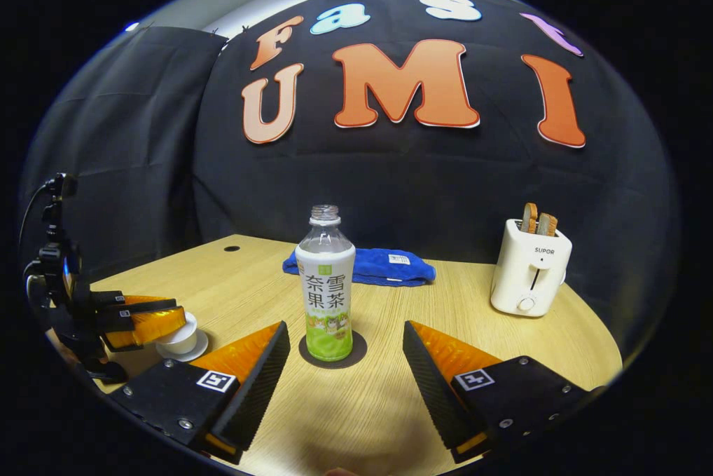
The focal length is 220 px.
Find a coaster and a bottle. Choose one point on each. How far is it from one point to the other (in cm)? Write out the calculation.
Coaster: at (356, 353), depth: about 23.2 cm
Bottle: at (328, 287), depth: about 18.7 cm
Gap across the image: about 11.7 cm
Depth gap = 23.2 - 18.7 = 4.5 cm
Straight-line distance = sqrt(gap across the image^2 + depth gap^2) = sqrt(11.7^2 + 4.5^2) = 12.5 cm
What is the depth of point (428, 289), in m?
0.39
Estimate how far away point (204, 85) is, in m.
0.68
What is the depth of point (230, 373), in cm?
7.2
